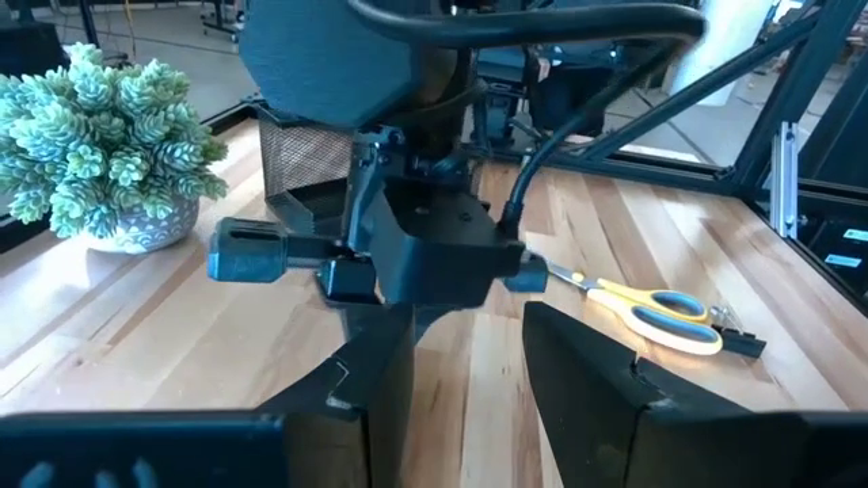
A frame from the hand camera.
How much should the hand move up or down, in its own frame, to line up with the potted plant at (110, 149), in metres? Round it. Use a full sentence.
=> Seen from the wrist camera, the potted plant at (110, 149) sits off the gripper axis vertically, at 0.02 metres up.
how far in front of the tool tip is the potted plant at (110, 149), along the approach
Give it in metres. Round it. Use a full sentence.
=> Only counting the approach direction, the potted plant at (110, 149) is forward of the fingertip plane by 0.19 metres.
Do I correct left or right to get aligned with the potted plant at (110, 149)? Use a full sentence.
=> To grasp the potted plant at (110, 149), the jaws have to slide left.
